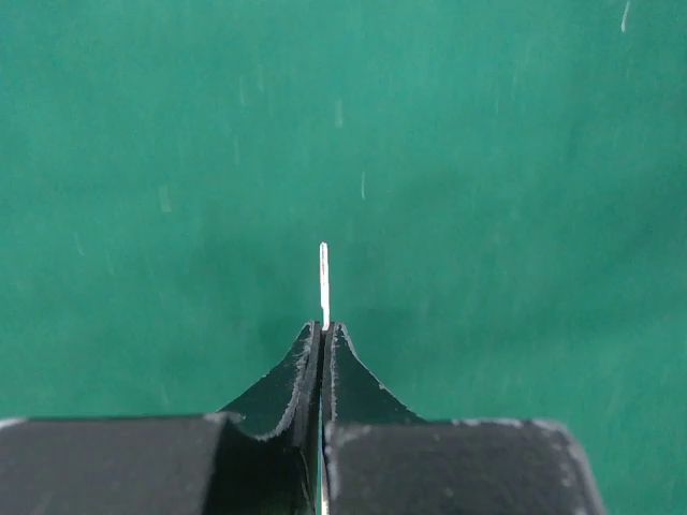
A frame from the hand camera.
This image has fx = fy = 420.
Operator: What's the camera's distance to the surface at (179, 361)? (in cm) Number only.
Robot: 18.0
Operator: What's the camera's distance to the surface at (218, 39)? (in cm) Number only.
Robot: 16.8
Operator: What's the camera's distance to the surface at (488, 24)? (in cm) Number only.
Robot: 16.7
